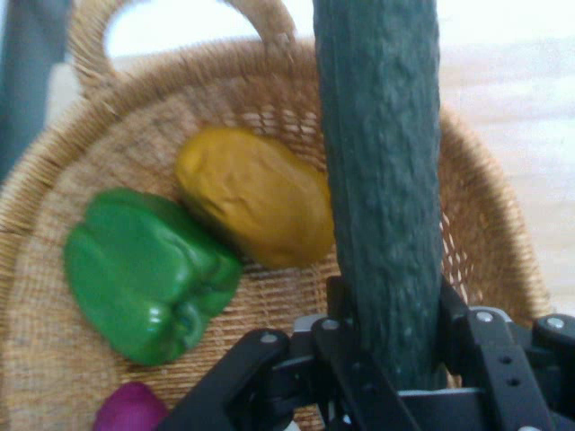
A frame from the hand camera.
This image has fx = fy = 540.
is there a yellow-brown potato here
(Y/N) Y
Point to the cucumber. (x=383, y=179)
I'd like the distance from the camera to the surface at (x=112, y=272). Approx. 25cm
